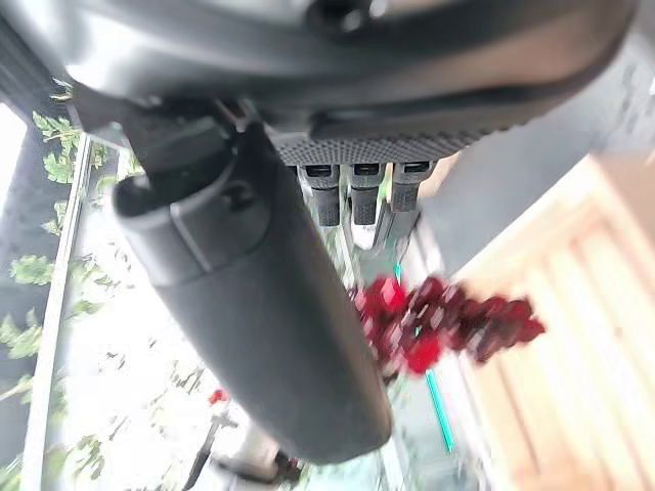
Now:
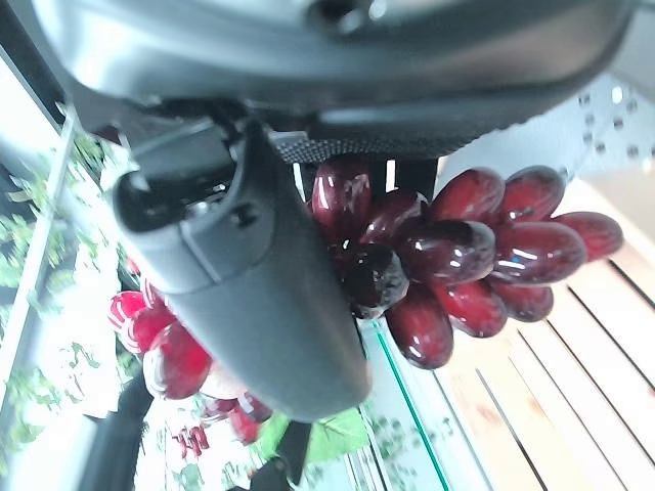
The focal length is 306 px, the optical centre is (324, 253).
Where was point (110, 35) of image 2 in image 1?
on the gripper
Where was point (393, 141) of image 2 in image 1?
on the gripper
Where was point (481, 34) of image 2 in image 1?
on the gripper
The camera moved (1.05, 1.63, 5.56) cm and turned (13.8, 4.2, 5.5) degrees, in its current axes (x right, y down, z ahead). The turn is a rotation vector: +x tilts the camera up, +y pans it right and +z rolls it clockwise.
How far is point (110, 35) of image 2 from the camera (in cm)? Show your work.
Same point in image 1: it moves with the camera, so can't triangulate
Estimated depth ≈ 4.0 cm
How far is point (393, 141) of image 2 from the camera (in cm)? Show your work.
Same point in image 1: it moves with the camera, so can't triangulate
Estimated depth ≈ 7.5 cm
